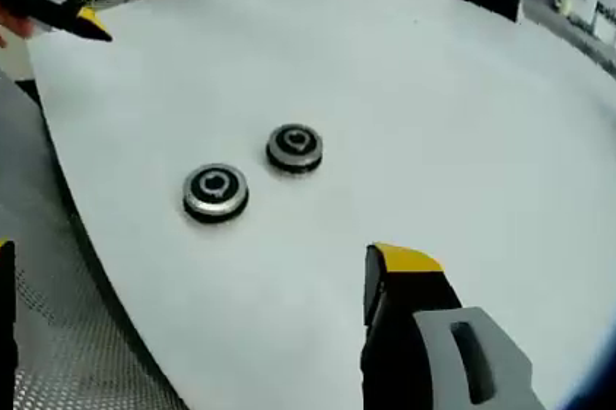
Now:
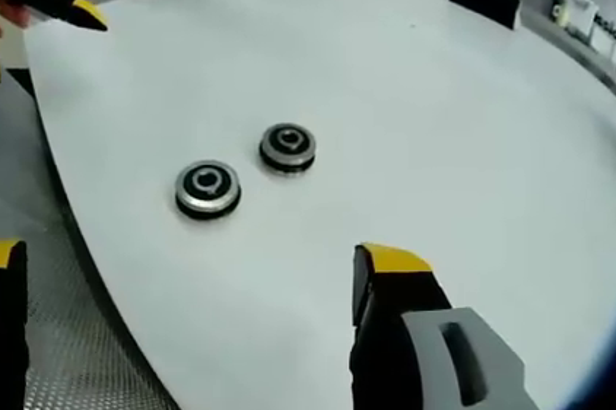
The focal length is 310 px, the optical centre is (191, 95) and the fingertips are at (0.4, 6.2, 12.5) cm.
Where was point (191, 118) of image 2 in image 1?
[198, 121]
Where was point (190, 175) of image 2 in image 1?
[197, 179]
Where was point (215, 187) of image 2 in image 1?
[222, 190]
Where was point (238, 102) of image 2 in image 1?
[244, 104]
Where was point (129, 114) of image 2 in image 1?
[135, 119]
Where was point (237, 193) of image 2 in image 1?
[244, 195]
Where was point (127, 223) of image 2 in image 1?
[134, 228]
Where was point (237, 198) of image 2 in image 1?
[244, 200]
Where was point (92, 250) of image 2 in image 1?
[100, 256]
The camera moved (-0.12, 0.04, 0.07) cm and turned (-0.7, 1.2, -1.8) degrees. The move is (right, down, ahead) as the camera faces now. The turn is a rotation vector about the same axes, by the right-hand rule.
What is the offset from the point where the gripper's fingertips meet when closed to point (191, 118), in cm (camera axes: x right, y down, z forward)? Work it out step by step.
In image 1: (198, 121)
Lens distortion: small
Without the rotation = (198, 121) rotated by (0.7, -1.2, 1.8) degrees = (191, 117)
Disparity in y = 117 - 118 = -1 px, too small to triangulate
Depth by eye ~ 28.2 cm
Right of the camera = (x - centre x) * depth / focal length = (191 - 191) * 28.2 / 310 = 0.0 cm
Down from the camera = (y - centre y) * depth / focal length = (118 - 95) * 28.2 / 310 = 2.1 cm
Offset = (right, down, depth) - fingertips = (0.0, 2.1, 28.2) - (0.4, 6.2, 12.5) = (-0.4, -4.1, 15.7) cm
Would closing now pinch that exact spot? no
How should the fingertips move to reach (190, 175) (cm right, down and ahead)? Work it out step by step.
In image 1: (197, 179)
Lens distortion: small
Without the rotation = (197, 179) rotated by (0.7, -1.2, 1.8) degrees = (188, 175)
Disparity in x = 188 - 190 = -2 px, too small to triangulate
Depth by eye ~ 20.6 cm
Right of the camera ~ 0.0 cm
Down from the camera ~ 5.5 cm
Offset = (right, down, depth) - fingertips = (0.0, 5.5, 20.6) - (0.4, 6.2, 12.5) = (-0.4, -0.7, 8.1) cm
Would closing now pinch that exact spot? no
